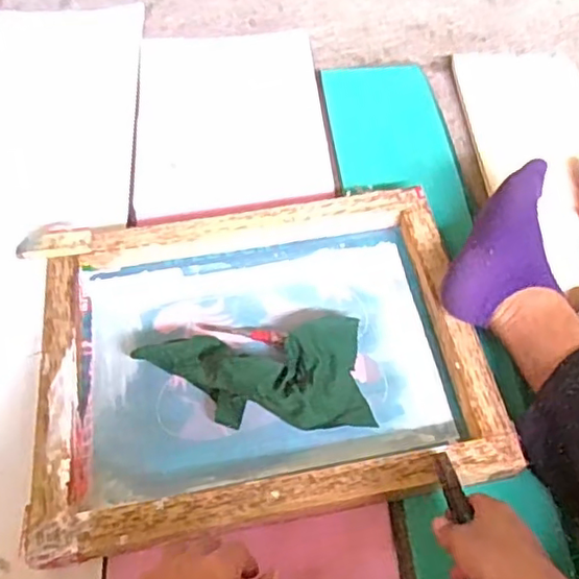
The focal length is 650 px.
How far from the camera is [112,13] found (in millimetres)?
1040

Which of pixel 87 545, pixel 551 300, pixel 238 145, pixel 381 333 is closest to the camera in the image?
pixel 87 545

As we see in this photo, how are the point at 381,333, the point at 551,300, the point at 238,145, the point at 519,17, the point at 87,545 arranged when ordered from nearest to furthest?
the point at 87,545 → the point at 551,300 → the point at 381,333 → the point at 238,145 → the point at 519,17

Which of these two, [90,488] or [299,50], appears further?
[299,50]

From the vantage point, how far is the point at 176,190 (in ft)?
2.88

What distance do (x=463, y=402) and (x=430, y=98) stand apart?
1.563 ft

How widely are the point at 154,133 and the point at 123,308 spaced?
0.29 m

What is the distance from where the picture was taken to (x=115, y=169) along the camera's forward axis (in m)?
0.88

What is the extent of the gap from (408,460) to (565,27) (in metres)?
0.80

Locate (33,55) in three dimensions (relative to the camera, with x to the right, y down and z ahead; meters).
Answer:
(-0.383, -0.350, 0.971)

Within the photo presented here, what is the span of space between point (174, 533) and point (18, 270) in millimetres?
382

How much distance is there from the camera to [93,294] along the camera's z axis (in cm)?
77.5

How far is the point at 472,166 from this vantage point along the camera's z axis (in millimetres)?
895

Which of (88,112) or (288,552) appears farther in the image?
(88,112)

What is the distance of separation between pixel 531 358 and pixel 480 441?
9.8 cm

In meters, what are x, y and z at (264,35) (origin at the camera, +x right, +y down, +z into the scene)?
(-0.040, -0.406, 1.029)

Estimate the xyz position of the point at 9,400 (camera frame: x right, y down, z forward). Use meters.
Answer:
(-0.300, 0.118, 0.707)

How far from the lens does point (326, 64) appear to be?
996 millimetres

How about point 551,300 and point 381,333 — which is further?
point 381,333

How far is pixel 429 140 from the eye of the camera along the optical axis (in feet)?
2.95

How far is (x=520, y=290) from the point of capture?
26.81 inches

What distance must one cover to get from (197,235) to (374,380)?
0.891ft

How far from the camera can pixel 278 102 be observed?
3.145 ft
